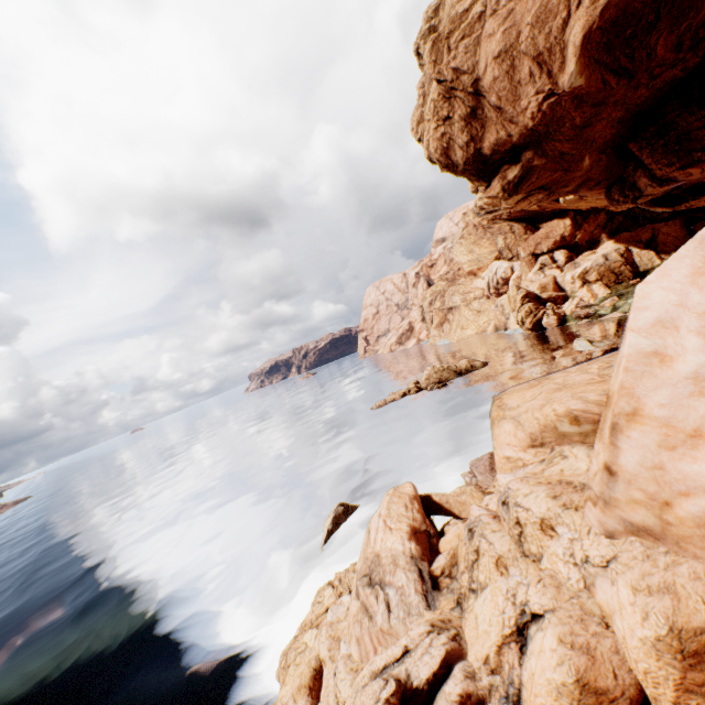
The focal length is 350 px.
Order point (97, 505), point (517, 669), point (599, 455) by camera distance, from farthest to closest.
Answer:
point (97, 505) → point (517, 669) → point (599, 455)

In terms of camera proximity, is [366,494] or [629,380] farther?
[366,494]

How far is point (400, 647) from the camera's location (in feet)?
22.4

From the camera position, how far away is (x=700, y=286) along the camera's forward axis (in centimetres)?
419

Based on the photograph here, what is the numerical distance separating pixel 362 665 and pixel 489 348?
187ft

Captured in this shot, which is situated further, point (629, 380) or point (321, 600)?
point (321, 600)

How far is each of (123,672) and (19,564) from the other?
40732 mm

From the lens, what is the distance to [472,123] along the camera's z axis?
30.6m

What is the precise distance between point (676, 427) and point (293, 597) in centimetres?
1864

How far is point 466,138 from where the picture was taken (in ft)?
103

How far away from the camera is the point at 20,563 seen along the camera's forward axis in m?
43.3

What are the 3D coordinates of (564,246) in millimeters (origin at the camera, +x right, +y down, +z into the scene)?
(37729, -18914, 62719)

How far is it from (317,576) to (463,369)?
35.7 meters

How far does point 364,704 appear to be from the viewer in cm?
600

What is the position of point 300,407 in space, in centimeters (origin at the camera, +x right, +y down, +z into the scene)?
(-1175, 1224, 7912)

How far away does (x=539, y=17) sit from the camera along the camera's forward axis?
23266 mm

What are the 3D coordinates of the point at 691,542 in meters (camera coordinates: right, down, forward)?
(4.12, 2.31, 4.29)

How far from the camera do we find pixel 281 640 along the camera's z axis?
15125 mm

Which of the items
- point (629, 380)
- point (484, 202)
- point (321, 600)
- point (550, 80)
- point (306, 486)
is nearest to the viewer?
point (629, 380)

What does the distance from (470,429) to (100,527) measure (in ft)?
157

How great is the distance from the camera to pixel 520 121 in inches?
1072

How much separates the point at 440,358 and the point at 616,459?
65.7 m

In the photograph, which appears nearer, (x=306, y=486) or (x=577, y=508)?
(x=577, y=508)
